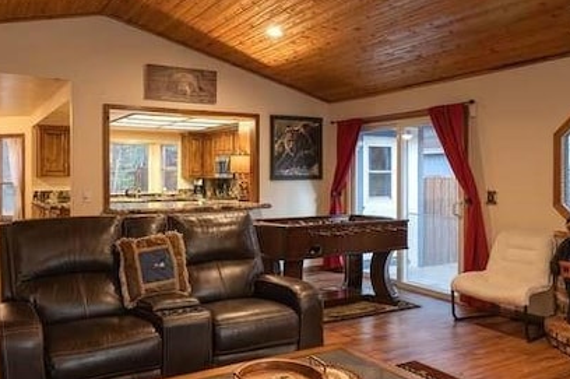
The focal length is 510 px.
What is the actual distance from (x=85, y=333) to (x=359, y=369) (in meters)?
1.45

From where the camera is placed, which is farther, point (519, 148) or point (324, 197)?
point (324, 197)

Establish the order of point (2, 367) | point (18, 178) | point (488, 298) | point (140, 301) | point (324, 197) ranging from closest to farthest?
1. point (2, 367)
2. point (140, 301)
3. point (488, 298)
4. point (324, 197)
5. point (18, 178)

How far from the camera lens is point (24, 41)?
5.10 metres

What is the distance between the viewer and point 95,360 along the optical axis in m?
2.59

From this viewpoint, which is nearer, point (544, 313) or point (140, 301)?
point (140, 301)

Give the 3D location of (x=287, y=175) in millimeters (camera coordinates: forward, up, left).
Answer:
(7080, 195, -14)

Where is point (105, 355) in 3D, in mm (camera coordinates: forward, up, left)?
(2624, -876, 948)

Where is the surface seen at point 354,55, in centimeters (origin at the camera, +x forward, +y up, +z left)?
(548, 142, -72)

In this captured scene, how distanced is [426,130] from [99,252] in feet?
14.0

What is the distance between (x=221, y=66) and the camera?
21.0 ft

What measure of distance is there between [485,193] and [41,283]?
170 inches

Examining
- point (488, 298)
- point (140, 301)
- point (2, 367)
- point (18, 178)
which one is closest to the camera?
point (2, 367)

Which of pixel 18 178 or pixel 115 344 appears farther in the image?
pixel 18 178

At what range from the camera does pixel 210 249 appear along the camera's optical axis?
369 cm

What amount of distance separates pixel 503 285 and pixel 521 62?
2093mm

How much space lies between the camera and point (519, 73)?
16.8ft

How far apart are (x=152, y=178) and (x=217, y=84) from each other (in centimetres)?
433

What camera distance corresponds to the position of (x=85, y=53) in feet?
17.9

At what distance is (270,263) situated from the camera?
16.6 feet

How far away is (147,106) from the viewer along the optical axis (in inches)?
230

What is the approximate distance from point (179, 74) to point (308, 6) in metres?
2.13

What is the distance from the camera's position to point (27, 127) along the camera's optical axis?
8.79m
